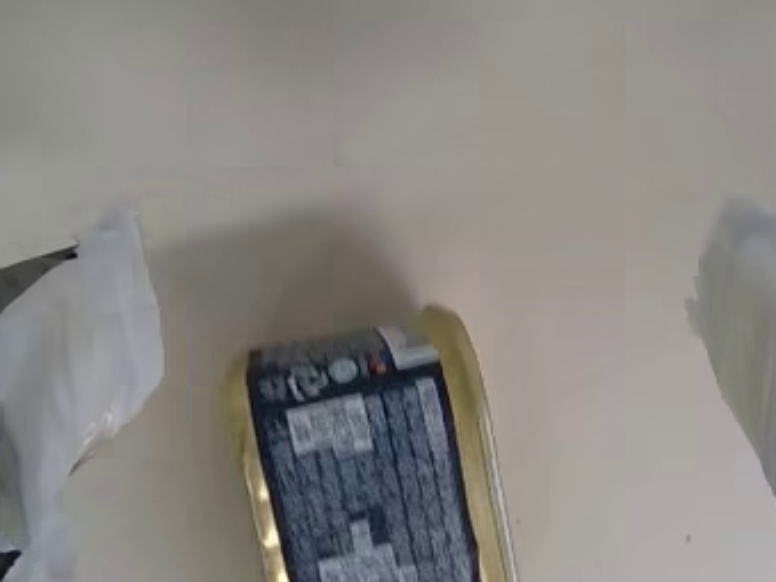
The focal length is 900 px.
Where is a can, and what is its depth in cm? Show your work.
Location: (366, 437)
Opposite edges: (265, 571), (505, 518)
Apparent size = sqrt((505 - 265)^2 + (571 - 518)^2) = 246 px
Real size: about 5.1 cm
Distance = focal length * real size / apparent size = 900 * 5.1 / 246 = 18.7 cm
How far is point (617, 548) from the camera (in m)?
0.259
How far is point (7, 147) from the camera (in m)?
0.199
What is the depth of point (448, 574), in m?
0.192
